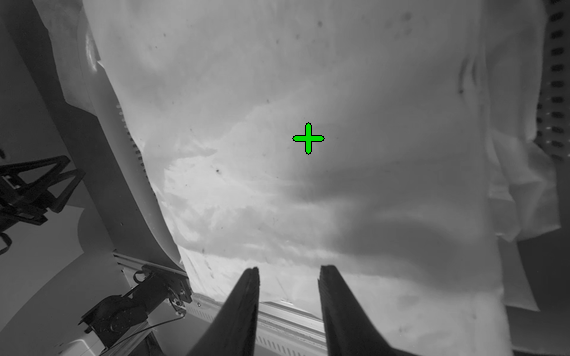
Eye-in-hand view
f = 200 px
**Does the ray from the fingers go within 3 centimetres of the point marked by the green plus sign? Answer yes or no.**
no

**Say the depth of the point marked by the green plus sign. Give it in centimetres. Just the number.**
9.5

